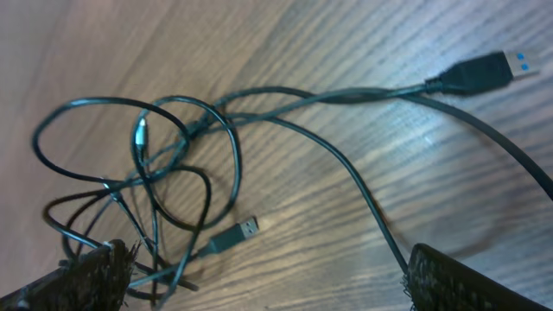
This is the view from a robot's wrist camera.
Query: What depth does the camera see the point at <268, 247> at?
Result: The camera is separated from the point at <268, 247> by 8.9 inches.
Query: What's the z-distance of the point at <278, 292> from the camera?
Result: The point at <278, 292> sits 8.9 inches from the camera.
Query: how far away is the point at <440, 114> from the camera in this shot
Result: Looking through the camera, the point at <440, 114> is about 6.2 inches away.
